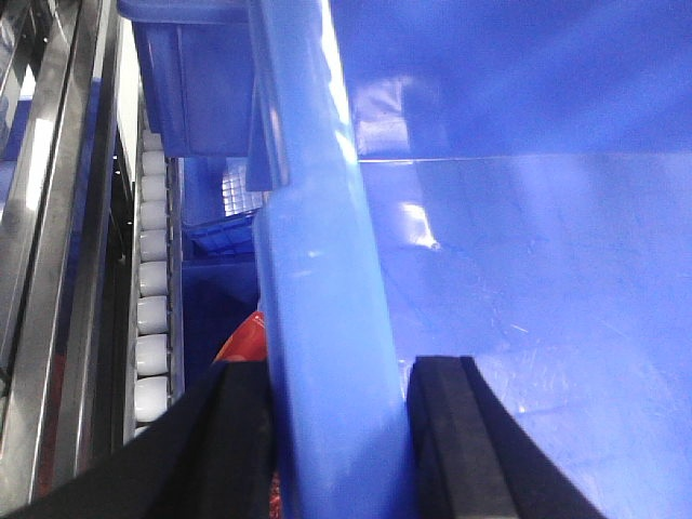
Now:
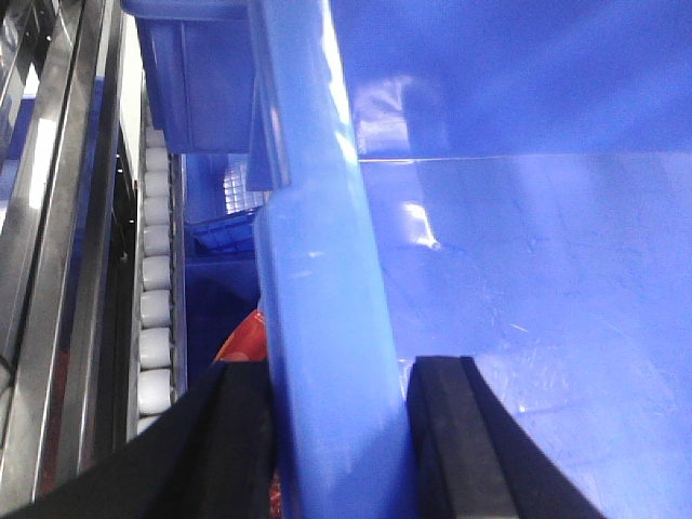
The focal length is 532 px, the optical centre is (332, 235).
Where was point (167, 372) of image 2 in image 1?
[164, 379]
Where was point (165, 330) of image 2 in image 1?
[162, 336]
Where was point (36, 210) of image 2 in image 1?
[32, 214]
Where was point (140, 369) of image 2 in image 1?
[136, 376]
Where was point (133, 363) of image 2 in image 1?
[130, 370]
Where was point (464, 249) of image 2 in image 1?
[463, 253]
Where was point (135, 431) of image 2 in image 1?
[133, 436]
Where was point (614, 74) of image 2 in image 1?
[614, 76]
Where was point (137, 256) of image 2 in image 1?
[134, 262]
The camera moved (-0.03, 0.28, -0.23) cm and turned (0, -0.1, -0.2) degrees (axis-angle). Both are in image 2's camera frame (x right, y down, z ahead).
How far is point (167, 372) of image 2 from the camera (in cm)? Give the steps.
Same point in image 1: (164, 379)
Lens distortion: small
Corrected for the turn = (164, 379) rotated by (0, 0.1, 0.2) degrees = (165, 378)
Parallax in y = 378 − 372 = 6 px, too small to triangulate
Depth ≈ 42.5 cm
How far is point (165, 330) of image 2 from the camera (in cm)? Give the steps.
Same point in image 1: (162, 336)
Lens distortion: small
Corrected for the turn = (162, 336) rotated by (0, 0.1, 0.2) degrees = (163, 335)
Parallax in y = 335 − 330 = 5 px, too small to triangulate
Depth ≈ 44.8 cm
